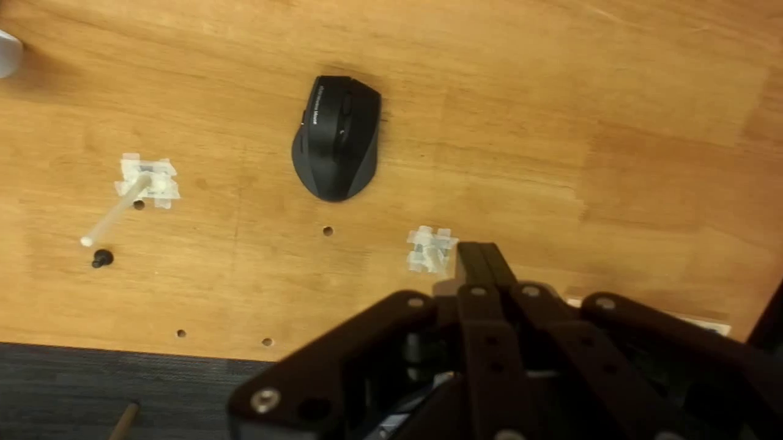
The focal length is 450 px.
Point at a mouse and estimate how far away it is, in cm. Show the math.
Location: (335, 141)
Opposite edges: (331, 201), (340, 76)
Size in pixels = sqrt((340 - 331)^2 + (201 - 76)^2) = 125 px
Real size ≈ 10.0 cm
Depth = focal length * real size / size in pixels = 450 * 10.0 / 125 = 36.0 cm
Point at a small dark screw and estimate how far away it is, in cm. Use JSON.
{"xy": [104, 257], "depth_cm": 38.7}
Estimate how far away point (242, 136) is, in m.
0.37
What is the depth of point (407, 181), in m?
0.40
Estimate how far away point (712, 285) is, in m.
0.49
